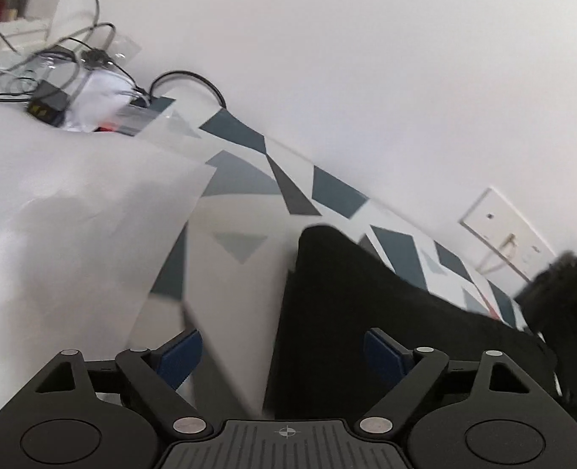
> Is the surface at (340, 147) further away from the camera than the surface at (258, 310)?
yes
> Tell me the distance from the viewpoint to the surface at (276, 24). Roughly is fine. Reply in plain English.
The surface at (276, 24) appears at a camera distance of 41 centimetres.
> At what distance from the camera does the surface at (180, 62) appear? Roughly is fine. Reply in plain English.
The camera's distance to the surface at (180, 62) comes out to 45 centimetres.
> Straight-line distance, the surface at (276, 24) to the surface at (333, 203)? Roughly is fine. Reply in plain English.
The distance from the surface at (276, 24) to the surface at (333, 203) is 29 centimetres.
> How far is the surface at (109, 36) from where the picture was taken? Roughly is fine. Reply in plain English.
In camera coordinates, the surface at (109, 36) has a depth of 42 centimetres.
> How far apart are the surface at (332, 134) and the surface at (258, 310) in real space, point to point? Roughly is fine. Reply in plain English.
The real-world distance between the surface at (332, 134) and the surface at (258, 310) is approximately 34 centimetres.
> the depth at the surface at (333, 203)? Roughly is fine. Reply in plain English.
The range from the camera to the surface at (333, 203) is 46 centimetres.
